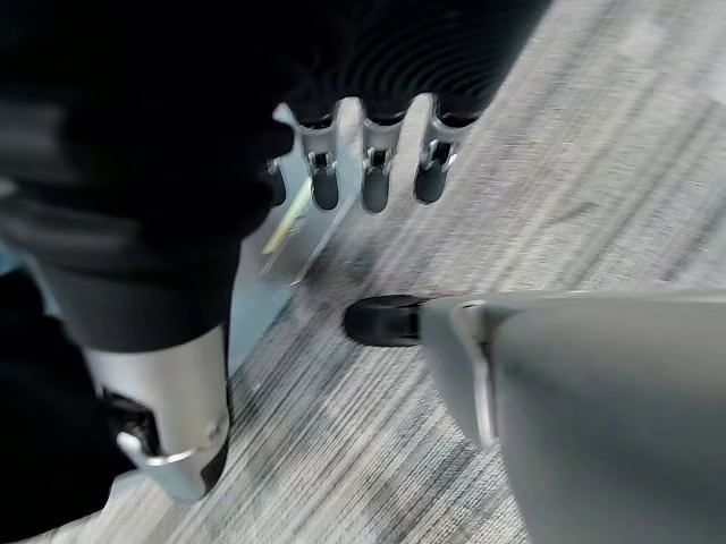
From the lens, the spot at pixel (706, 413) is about 52 mm away.
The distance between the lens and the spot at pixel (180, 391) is 82 mm.
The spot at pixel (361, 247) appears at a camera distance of 553 mm.
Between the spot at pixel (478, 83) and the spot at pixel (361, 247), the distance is 465 mm.
